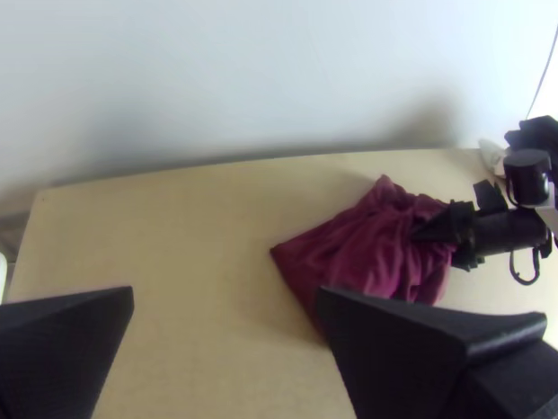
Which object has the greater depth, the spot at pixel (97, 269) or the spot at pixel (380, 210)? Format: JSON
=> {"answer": "spot at pixel (380, 210)"}
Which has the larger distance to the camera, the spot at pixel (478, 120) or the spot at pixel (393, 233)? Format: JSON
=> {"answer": "spot at pixel (478, 120)"}
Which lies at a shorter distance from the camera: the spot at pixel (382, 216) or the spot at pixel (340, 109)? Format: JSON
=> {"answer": "spot at pixel (382, 216)"}
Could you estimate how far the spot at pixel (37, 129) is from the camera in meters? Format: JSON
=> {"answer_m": 0.49}
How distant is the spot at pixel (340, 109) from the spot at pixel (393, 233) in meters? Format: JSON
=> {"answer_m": 0.35}
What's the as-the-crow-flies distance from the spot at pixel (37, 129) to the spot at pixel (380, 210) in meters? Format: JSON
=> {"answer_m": 0.69}
